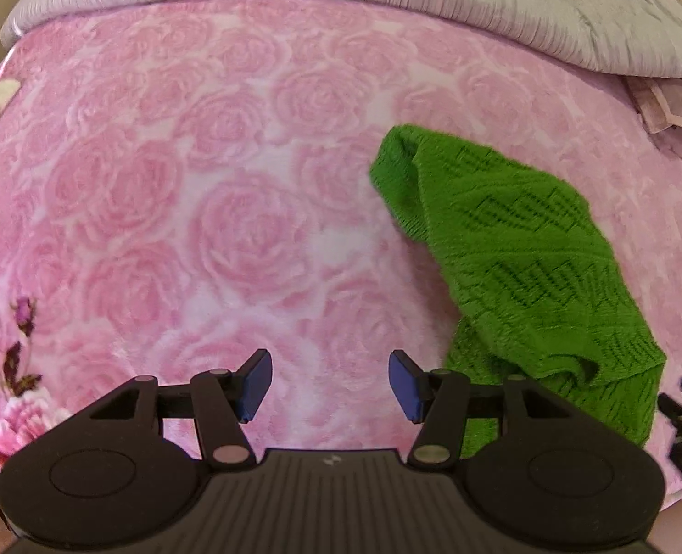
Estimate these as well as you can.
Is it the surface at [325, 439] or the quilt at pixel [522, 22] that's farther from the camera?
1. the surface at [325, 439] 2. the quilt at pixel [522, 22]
2
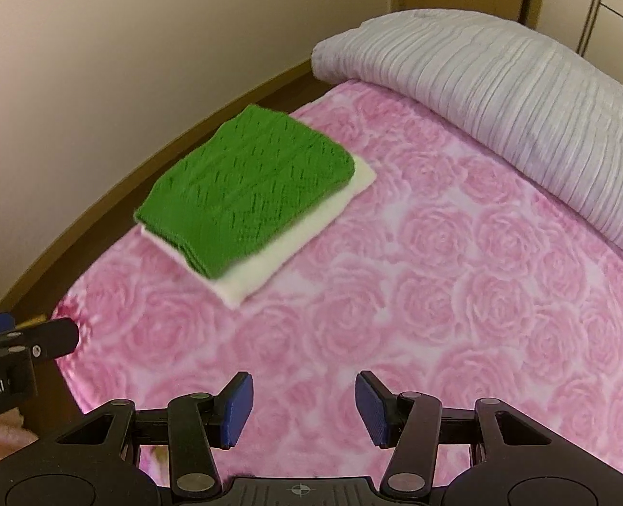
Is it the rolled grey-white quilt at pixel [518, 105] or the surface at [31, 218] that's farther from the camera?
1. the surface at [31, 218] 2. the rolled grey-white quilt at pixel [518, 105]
1
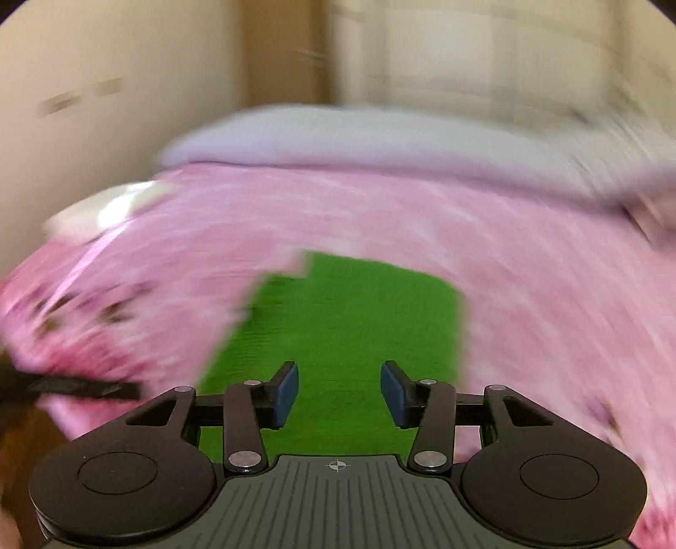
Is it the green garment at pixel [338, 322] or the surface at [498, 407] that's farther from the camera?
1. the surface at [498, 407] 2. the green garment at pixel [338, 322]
2
